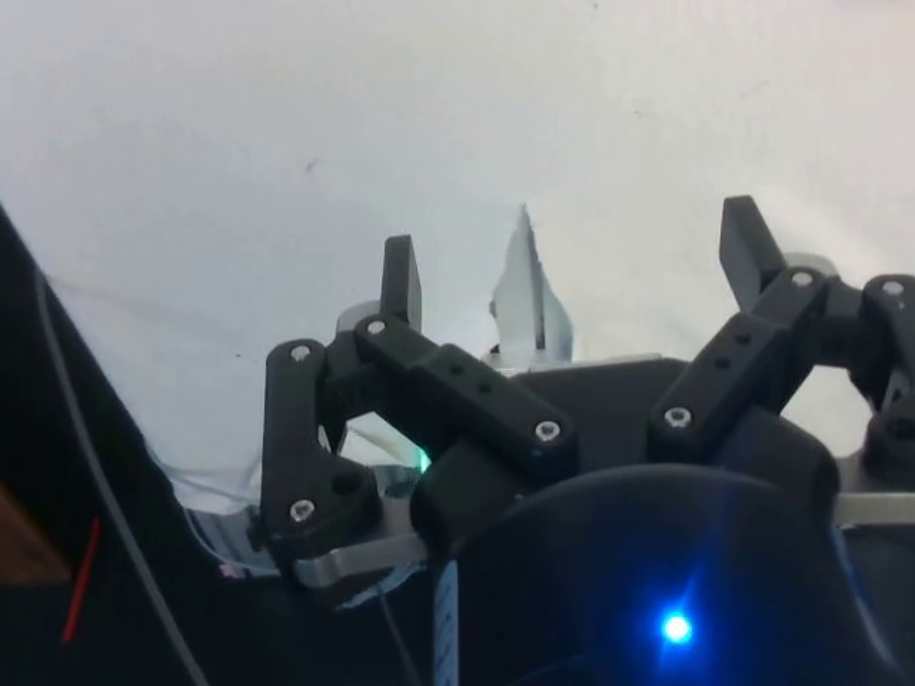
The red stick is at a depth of 109.7 cm.
